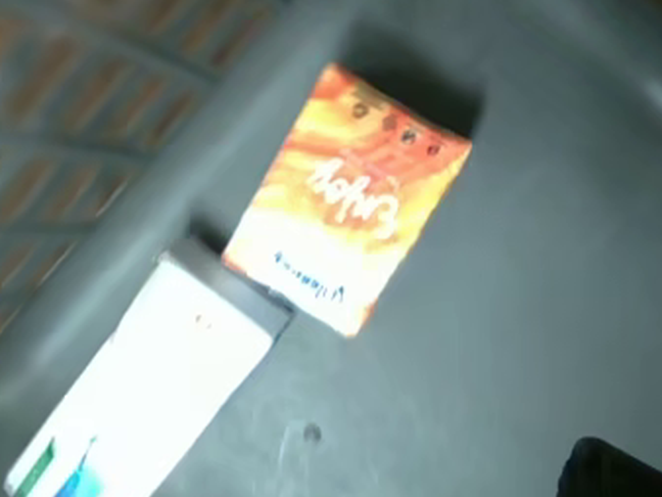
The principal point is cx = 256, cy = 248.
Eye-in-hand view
<question>What are the coordinates, in cm, of the orange pack in a camera-centered frame with axes x right, y down, z forward?</question>
<answer>(3.4, -2.5, 19.6)</answer>
